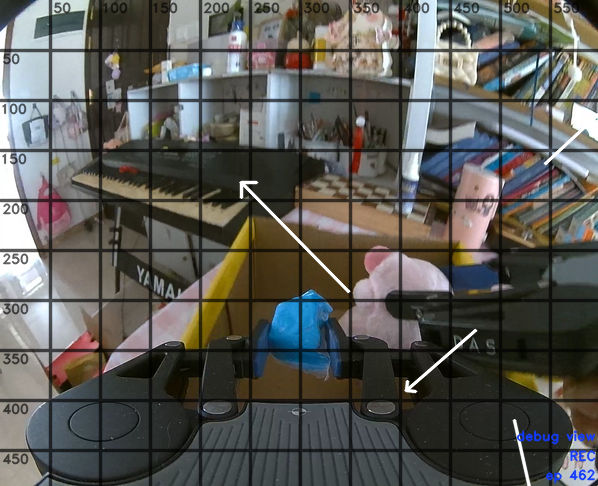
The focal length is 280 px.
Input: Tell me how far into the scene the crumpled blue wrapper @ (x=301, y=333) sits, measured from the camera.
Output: approximately 14 cm
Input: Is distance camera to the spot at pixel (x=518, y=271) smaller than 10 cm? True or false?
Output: false
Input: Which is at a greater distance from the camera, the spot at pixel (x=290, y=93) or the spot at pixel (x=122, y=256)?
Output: the spot at pixel (x=122, y=256)
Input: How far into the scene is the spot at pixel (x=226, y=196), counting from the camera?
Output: approximately 58 cm
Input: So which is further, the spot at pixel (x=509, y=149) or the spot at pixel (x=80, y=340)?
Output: the spot at pixel (x=80, y=340)
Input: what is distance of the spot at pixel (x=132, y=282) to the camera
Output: approximately 116 cm
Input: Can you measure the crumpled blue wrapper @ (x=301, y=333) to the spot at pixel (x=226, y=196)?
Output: approximately 50 cm
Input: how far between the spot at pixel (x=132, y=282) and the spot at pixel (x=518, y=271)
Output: approximately 140 cm
